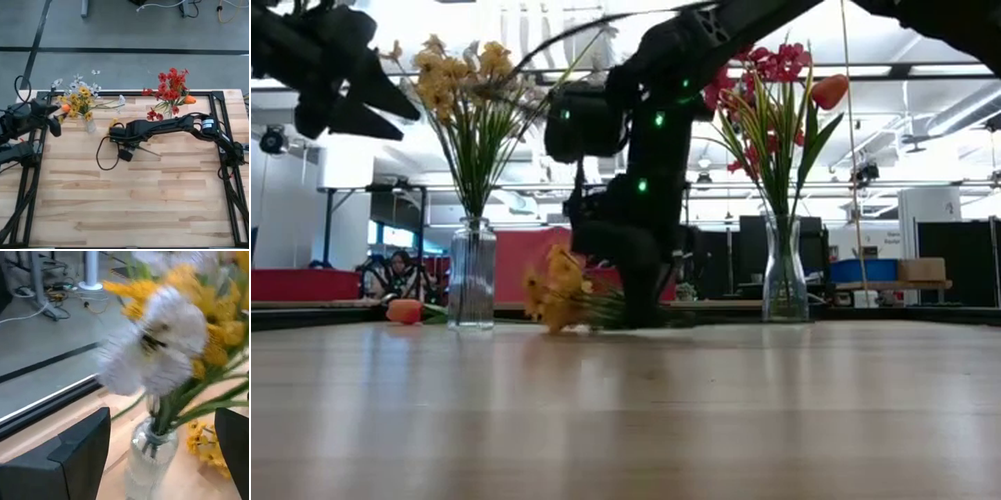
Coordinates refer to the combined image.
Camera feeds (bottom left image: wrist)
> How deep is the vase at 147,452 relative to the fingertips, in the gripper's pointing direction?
3.6 in
